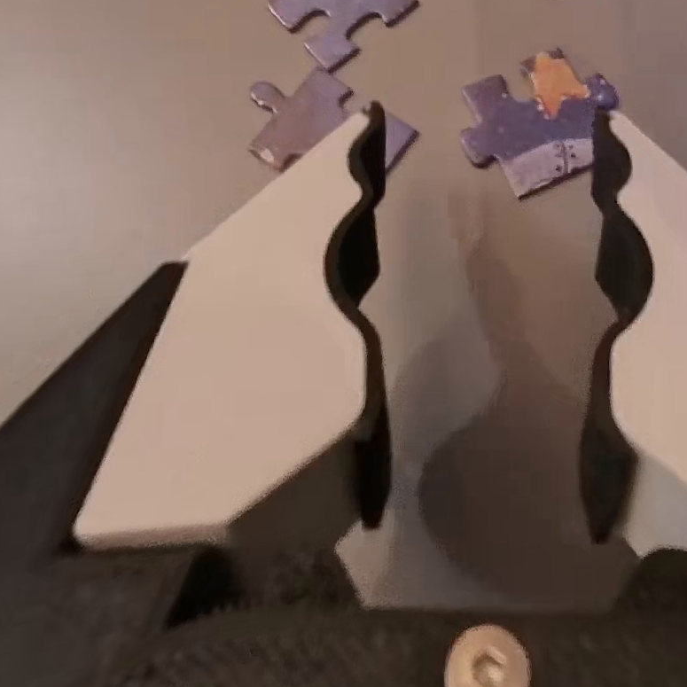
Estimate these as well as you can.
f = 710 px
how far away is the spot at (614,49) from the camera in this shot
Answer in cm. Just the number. 15.6
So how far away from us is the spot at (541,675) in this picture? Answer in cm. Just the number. 5.5
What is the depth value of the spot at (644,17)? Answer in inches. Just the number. 6.1
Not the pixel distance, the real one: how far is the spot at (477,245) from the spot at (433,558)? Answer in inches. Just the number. 2.5
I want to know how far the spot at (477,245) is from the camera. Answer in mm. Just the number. 158
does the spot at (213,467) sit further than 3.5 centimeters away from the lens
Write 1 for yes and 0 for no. 1
